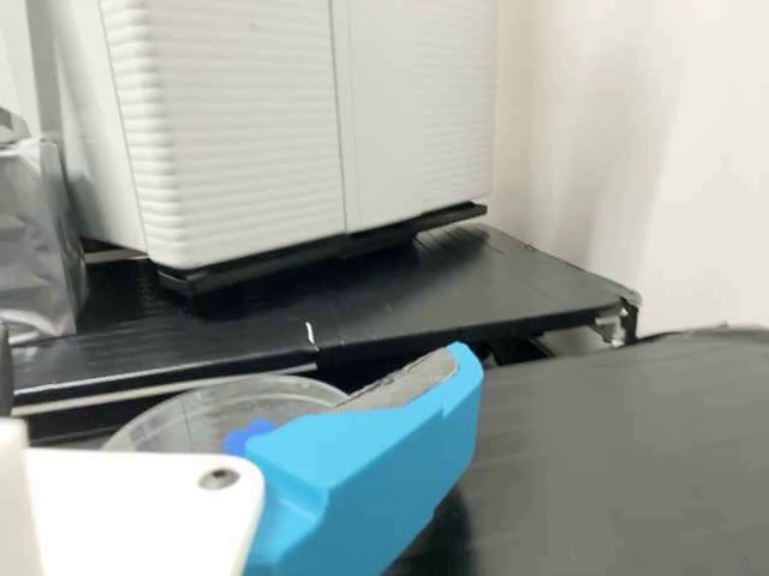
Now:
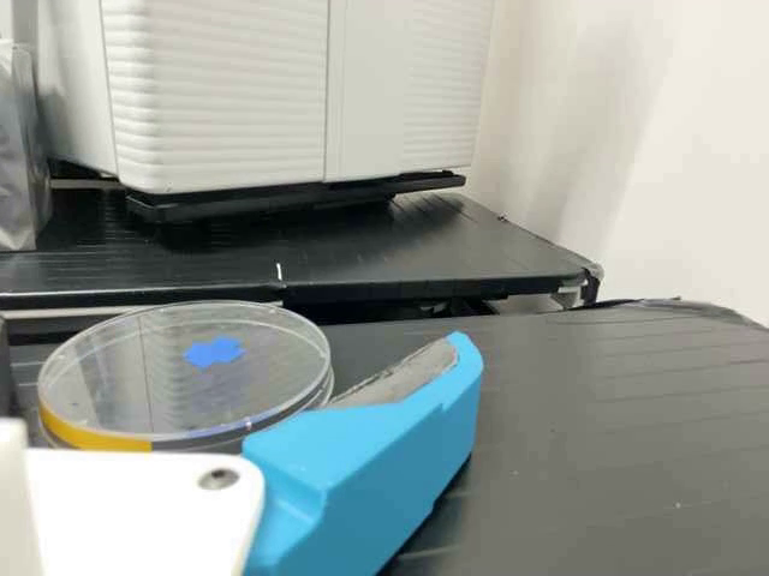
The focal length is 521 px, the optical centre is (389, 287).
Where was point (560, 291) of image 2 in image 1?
[598, 322]
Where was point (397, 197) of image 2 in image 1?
[420, 235]
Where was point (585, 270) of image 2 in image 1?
[622, 298]
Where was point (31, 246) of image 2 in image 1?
[72, 330]
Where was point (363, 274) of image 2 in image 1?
[393, 326]
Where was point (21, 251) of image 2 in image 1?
[62, 336]
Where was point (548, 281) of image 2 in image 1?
[583, 314]
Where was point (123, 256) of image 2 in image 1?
[159, 331]
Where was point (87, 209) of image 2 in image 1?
[122, 282]
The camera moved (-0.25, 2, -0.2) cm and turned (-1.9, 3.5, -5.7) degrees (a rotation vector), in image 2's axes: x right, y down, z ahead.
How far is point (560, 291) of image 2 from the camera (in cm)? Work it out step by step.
Match in image 1: (598, 322)
Lens distortion: small
With the camera's turn undone = (598, 322) rotated by (1.9, -3.5, 5.7) degrees = (558, 323)
Disparity in y = 323 − 291 = 32 px
Pixels from centre = 323 − 287 = 36 px
Depth = (focal length × move down − pixels from centre × move ahead) ÷ disparity = (521 × 2 − 36 × (-0.2)) ÷ 32 = (1042 − (-7.2)) ÷ 32 = 1049.2 ÷ 32 = 32.8 cm
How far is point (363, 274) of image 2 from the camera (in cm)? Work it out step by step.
Match in image 1: (393, 326)
Lens distortion: small
With the camera's turn undone = (393, 326) rotated by (1.9, -3.5, 5.7) degrees = (358, 307)
Disparity in y = 307 − 274 = 33 px
Pixels from centre = 307 − 287 = 20 px
Depth = (focal length × move down − pixels from centre × move ahead) ÷ disparity = (521 × 2 − 20 × (-0.2)) ÷ 33 = (1042 − (-4)) ÷ 33 = 1046 ÷ 33 = 31.7 cm
